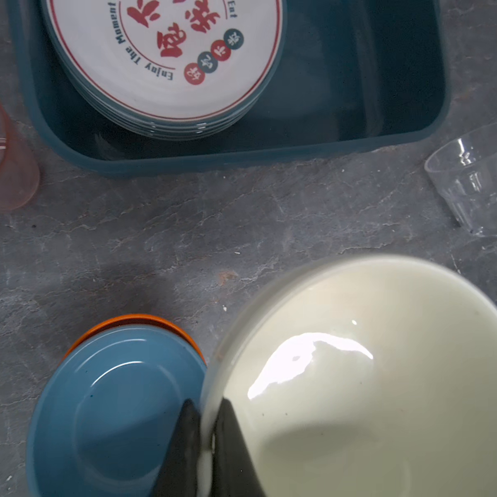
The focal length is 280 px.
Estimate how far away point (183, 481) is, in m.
0.061
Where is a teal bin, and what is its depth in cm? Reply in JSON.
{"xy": [355, 94], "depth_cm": 31.1}
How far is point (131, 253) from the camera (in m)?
0.257
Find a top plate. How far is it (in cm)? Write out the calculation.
Position in the image: (173, 59)
Edges: (68, 60), (275, 60)
Size in the image = 275 − 68 = 207 px
True size ≈ 16.8 cm
Distance from the camera = focal length × true size ÷ size in the image = 280 × 16.8 ÷ 207 = 22.7 cm
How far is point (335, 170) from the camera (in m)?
0.306
